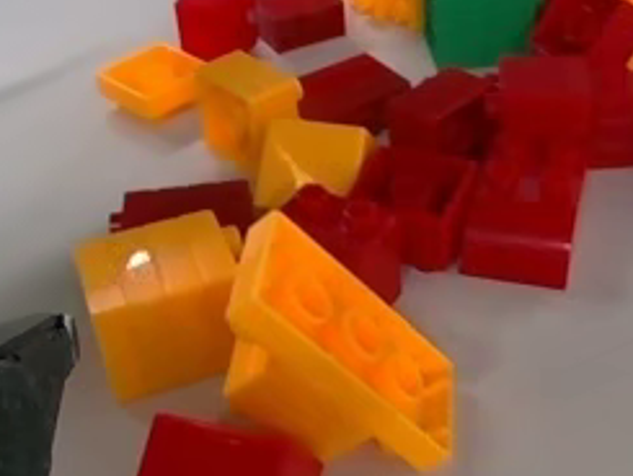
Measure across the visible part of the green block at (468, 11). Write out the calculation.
Real size ≈ 4.1 cm
Edges: (425, 11), (538, 11)
Size in pixels = 538 − 425 = 113 px
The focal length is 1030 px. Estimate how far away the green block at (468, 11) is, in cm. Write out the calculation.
Depth = focal length × real size ÷ size in pixels = 1030 × 4.1 ÷ 113 = 37.4 cm
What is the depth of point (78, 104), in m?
0.377
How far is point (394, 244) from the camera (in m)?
0.272
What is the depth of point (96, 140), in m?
0.356
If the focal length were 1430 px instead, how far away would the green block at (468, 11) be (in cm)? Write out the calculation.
Depth = focal length × real size ÷ size in pixels = 1430 × 4.1 ÷ 113 = 51.9 cm
